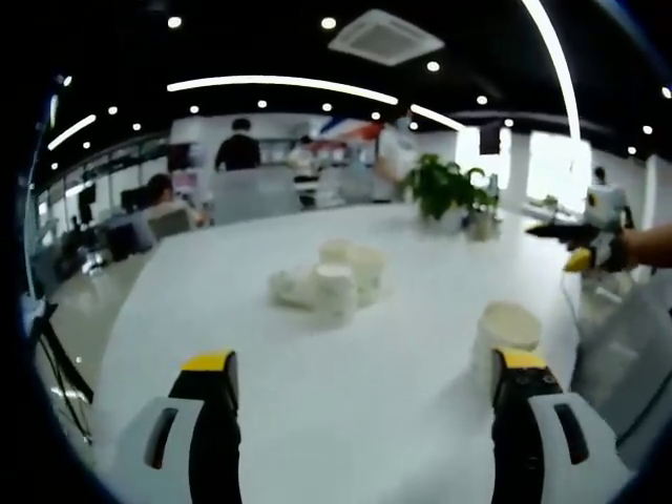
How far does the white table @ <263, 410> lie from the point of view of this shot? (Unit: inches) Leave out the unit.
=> 7.0
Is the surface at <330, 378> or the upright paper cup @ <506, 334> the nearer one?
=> upright paper cup @ <506, 334>
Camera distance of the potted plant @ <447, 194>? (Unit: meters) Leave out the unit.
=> 0.742
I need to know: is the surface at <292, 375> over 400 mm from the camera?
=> no
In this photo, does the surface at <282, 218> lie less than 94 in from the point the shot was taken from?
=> yes
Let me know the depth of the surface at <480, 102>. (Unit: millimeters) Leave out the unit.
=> 3039
